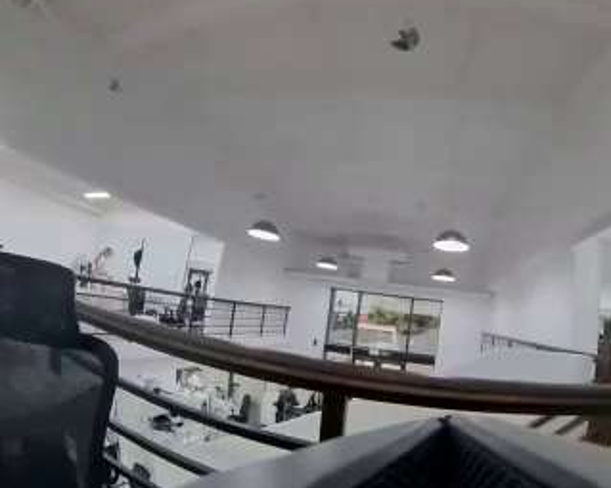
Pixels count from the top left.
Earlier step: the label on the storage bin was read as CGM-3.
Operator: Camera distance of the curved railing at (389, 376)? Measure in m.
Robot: 0.61 meters.
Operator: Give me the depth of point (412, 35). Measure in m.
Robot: 1.58 meters.
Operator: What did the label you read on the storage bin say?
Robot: CGM-3
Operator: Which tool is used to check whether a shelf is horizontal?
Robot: A spirit level
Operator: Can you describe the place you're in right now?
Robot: I'm on an upper level of a bright, white-walled building, looking over a dark railing at a lower floor with cluttered work areas. Dome-shaped lamps hang from the high ceiling, and a large window at the far end shows greenery outside. The back of a dark mesh chair is close by on the left.
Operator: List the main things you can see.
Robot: Railings, mesh chair, hanging lamps, window, cluttered desks
